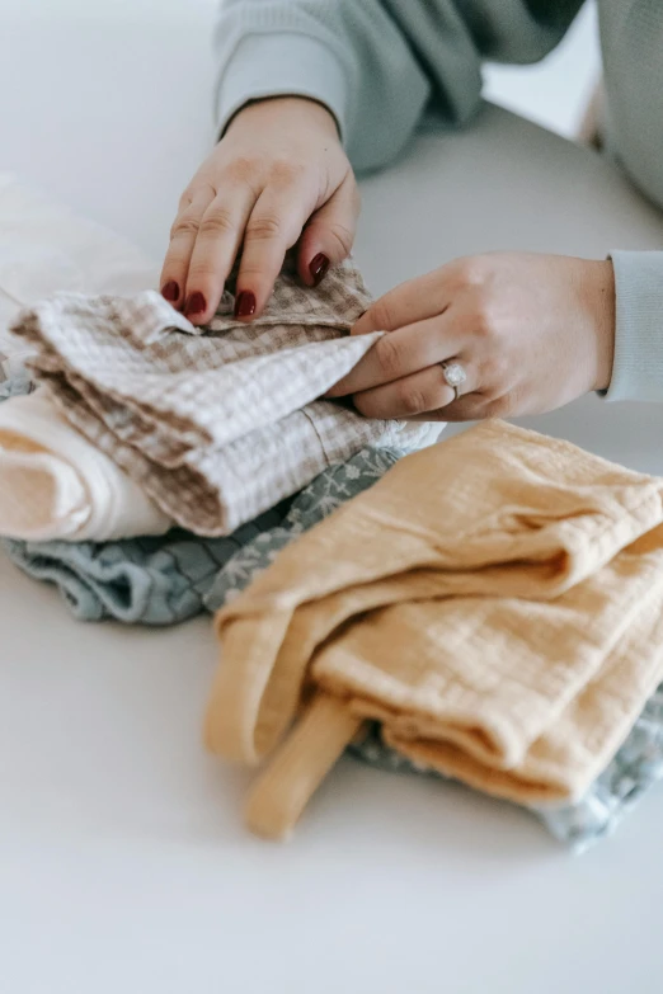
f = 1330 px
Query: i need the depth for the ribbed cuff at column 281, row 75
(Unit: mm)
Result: 851 mm
